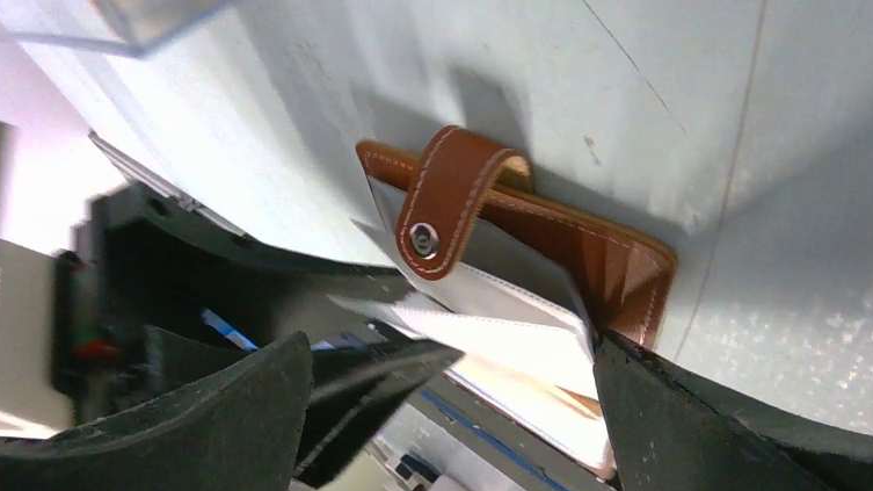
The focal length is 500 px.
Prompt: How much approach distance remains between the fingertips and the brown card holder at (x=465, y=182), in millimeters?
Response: around 16 mm

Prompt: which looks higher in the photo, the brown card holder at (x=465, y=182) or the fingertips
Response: the brown card holder at (x=465, y=182)

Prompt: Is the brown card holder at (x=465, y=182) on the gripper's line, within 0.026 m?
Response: no

